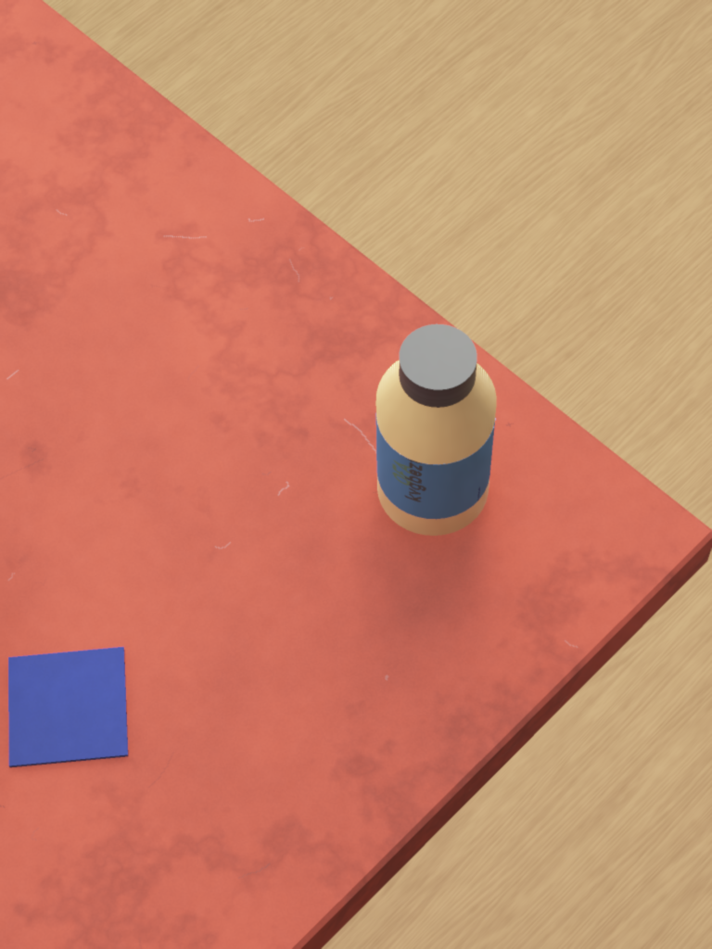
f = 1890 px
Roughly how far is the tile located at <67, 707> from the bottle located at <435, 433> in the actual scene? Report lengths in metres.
It's about 0.186 m.

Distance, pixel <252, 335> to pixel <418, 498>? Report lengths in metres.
roughly 0.129 m

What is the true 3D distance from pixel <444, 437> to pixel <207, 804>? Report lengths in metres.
approx 0.172 m

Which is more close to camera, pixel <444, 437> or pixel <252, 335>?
I'd say pixel <444, 437>.

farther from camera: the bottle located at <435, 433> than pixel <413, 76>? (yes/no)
No

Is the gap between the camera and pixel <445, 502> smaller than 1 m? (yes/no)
Yes

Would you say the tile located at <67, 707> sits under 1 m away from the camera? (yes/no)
Yes

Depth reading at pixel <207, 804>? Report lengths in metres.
0.747 m.

